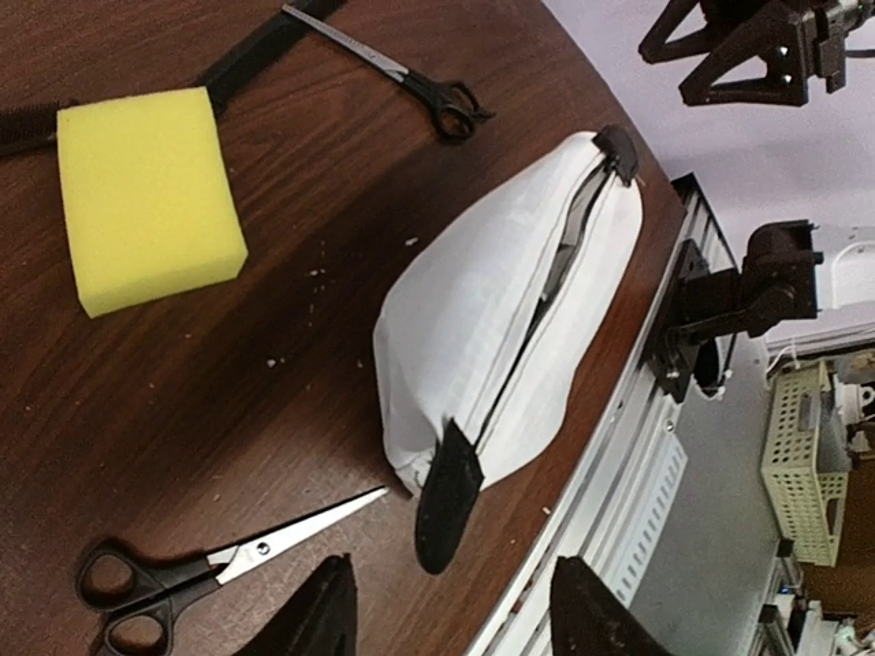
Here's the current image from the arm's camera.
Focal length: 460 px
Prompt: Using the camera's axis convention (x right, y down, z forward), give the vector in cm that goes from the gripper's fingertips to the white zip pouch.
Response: (1.8, -6.2, 5.9)

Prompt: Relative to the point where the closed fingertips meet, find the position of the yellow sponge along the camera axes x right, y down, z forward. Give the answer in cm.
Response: (-11.9, -11.1, 5.2)

